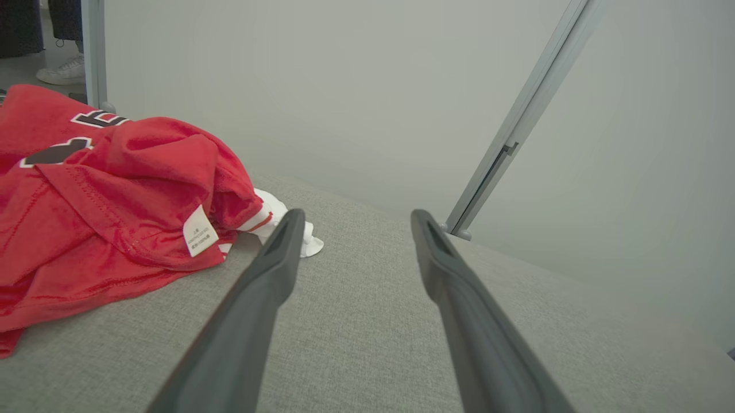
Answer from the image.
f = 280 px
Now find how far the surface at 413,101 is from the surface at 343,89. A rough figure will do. Around 6 inches.
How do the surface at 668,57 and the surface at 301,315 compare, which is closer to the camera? The surface at 301,315.
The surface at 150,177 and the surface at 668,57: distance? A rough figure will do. Around 35 inches.
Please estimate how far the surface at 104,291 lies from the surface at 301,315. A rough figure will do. Around 6 inches.
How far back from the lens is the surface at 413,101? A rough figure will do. Around 25 inches.
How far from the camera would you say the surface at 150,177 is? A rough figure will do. Around 8 inches.
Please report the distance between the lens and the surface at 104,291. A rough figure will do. Around 7 inches.
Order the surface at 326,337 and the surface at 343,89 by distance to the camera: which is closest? The surface at 326,337.
